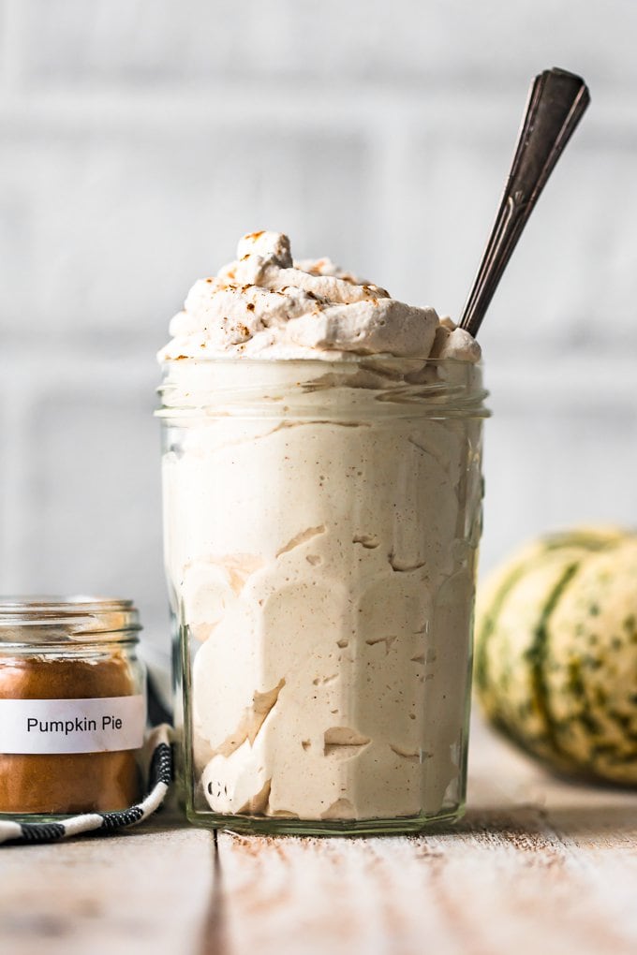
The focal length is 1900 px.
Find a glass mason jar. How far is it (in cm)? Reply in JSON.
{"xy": [322, 585], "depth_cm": 48.7}
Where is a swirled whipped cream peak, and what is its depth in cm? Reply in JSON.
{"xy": [302, 315], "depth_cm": 48.6}
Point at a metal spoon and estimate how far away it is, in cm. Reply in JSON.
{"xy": [528, 178], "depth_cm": 52.3}
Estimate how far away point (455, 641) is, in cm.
51.1
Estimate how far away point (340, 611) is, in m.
0.488
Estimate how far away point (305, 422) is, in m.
0.485
